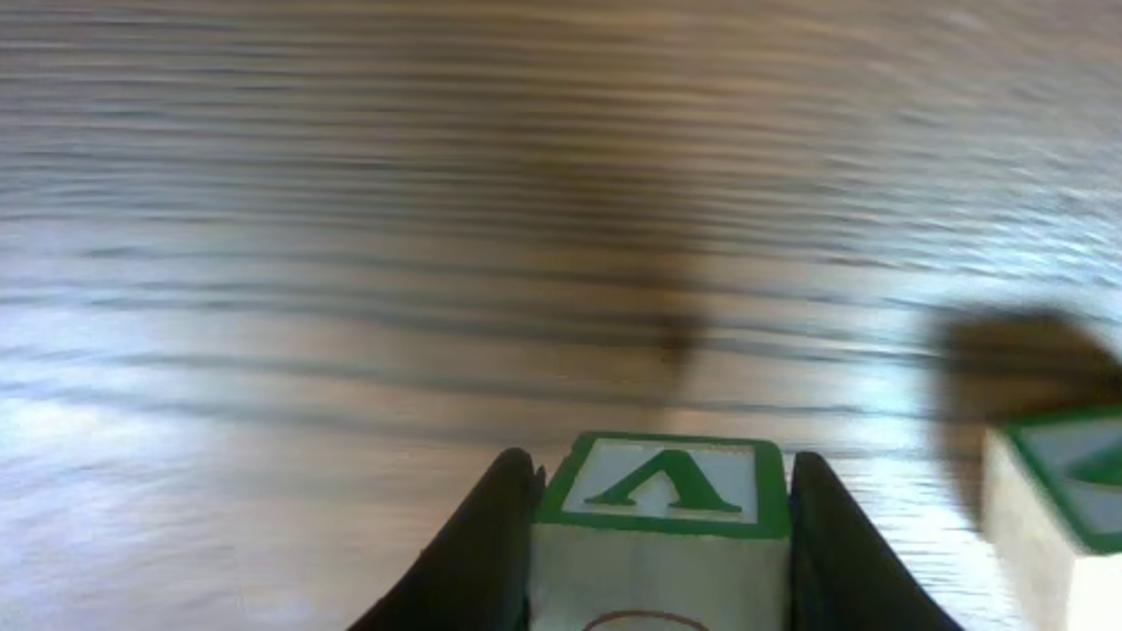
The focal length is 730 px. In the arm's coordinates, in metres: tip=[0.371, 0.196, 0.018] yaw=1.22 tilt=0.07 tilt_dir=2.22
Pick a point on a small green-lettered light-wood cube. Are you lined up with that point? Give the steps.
Small green-lettered light-wood cube: pixel (660, 520)
Going straight down, the gripper lands at: (656, 493)
Error right in the picture: about 0.000 m
Error up in the picture: about 0.009 m (measured parallel to the ground, though from here the point appears below the landing spot)
Picture right, in the arm's axes = (cos(yaw), sin(yaw)) = (cos(1.22), sin(1.22)) = (0.344, 0.939)
Picture up, in the arm's axes = (-sin(yaw), cos(yaw)) = (-0.939, 0.344)
Move = error right * picture right + error up * picture up = 0.000 * (0.344, 0.939) + 0.009 * (-0.939, 0.344) = (-0.008, 0.003) m
Target = tip + move = (0.371, 0.196) + (-0.008, 0.003) = (0.363, 0.199) m
Distance to move = sqrt((-0.008)^2 + 0.003^2) = 0.009 m
Lined up (within 0.02 m)? 0.009 < 0.02, so yes
